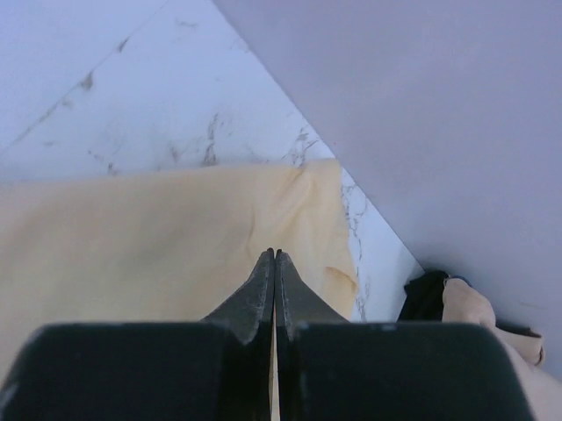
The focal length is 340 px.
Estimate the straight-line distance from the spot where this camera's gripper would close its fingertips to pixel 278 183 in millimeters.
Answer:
80

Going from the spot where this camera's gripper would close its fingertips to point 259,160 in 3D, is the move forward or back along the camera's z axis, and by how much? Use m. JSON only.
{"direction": "forward", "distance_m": 0.065}

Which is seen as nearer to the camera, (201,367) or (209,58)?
(201,367)

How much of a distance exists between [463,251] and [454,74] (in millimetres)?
169

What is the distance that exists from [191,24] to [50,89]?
8.4cm

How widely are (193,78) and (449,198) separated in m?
0.184

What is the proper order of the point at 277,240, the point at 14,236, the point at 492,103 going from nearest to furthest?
the point at 14,236, the point at 492,103, the point at 277,240

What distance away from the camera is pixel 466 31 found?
0.145m

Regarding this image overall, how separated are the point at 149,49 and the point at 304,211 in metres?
0.130

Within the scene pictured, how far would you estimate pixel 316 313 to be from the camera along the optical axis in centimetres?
8.2

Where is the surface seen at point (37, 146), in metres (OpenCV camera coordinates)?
(-0.099, -0.027, 0.139)

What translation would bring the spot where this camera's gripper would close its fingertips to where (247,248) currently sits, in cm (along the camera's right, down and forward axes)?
(-1.7, 0.1, 5.1)

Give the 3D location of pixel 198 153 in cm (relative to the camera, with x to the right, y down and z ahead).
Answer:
(-4.4, -3.2, 18.7)

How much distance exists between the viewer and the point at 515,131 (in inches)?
6.78

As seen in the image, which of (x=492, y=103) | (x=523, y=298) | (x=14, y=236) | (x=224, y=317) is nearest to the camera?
(x=224, y=317)

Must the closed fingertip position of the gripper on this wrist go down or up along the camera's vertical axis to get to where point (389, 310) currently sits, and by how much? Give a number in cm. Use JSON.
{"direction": "down", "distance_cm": 6.6}

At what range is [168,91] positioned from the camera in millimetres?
177

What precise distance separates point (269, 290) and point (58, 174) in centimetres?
10.8

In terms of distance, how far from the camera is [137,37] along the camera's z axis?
0.168 metres

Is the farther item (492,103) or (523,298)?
(523,298)

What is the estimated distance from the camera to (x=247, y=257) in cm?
20.0

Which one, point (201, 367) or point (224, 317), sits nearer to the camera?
point (201, 367)

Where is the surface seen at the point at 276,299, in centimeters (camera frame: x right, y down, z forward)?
(-0.1, 2.4, 9.4)

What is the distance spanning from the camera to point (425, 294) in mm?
302

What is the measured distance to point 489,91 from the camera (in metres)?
0.162

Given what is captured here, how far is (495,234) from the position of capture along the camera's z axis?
0.801 ft

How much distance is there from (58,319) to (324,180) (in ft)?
0.573
